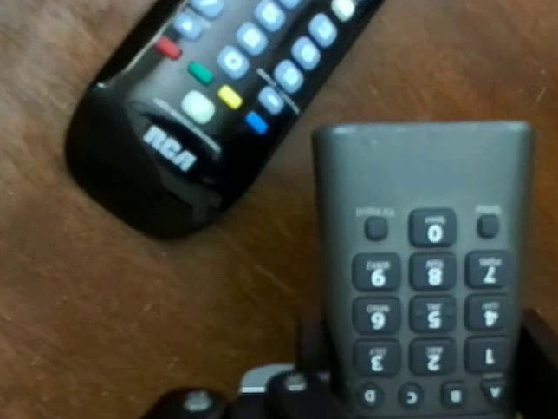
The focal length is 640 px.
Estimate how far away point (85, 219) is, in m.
0.18
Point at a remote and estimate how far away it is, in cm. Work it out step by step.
Location: (204, 87)
Opposite edges: (157, 3), (302, 110)
Apparent size = √((302 − 157)² + (110 − 3)²) = 180 px
Actual size ≈ 4.8 cm
Depth = focal length × actual size ÷ apparent size = 640 × 4.8 ÷ 180 = 17.1 cm
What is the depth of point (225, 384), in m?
0.19
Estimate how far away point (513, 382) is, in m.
0.15
